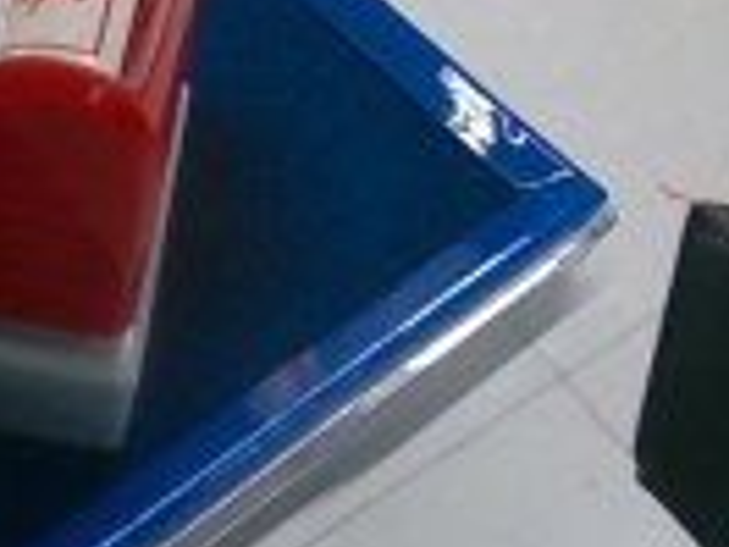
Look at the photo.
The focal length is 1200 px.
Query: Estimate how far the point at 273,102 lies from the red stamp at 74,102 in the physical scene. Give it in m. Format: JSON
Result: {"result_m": 0.073}
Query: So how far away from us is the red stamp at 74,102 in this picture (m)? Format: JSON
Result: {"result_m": 0.097}
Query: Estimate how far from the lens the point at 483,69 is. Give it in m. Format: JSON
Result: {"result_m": 0.205}
